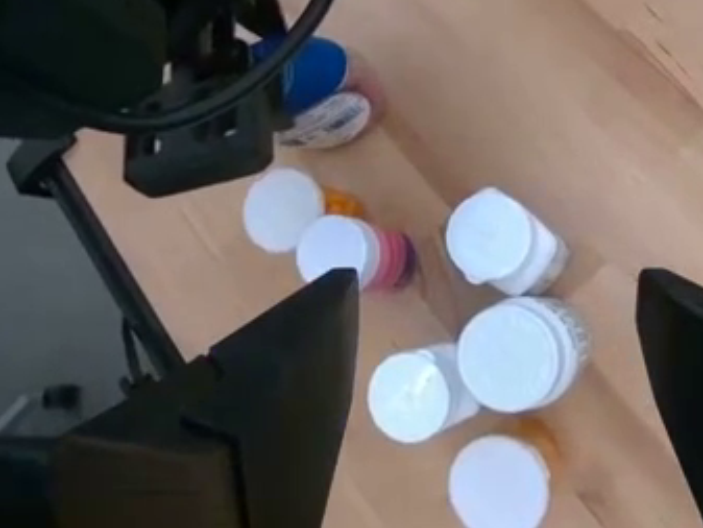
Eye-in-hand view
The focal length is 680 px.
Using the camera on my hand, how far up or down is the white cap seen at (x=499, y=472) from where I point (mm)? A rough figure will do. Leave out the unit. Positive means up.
-172

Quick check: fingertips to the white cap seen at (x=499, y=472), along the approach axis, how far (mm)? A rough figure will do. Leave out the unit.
140

